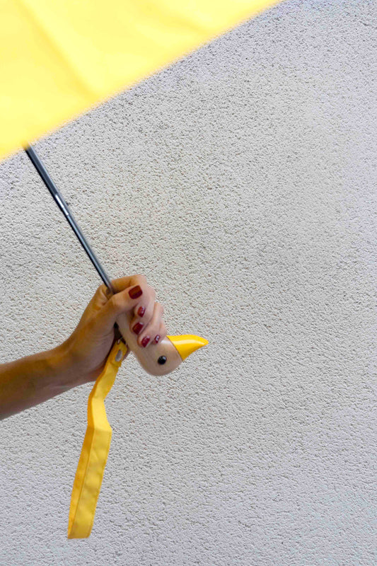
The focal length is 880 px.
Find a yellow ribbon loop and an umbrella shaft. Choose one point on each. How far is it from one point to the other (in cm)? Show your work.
Yellow ribbon loop: pixel (93, 450), depth ≈ 85.9 cm
Umbrella shaft: pixel (68, 214), depth ≈ 84.6 cm
Difference across the image ≈ 23.1 cm
Depth difference = 85.9 - 84.6 = 1.3 cm
Distance = √(difference across the image² + depth difference²) = √(23.1² + 1.3²) = 23.1 cm
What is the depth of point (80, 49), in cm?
58.5
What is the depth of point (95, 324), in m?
0.874
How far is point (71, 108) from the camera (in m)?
0.605
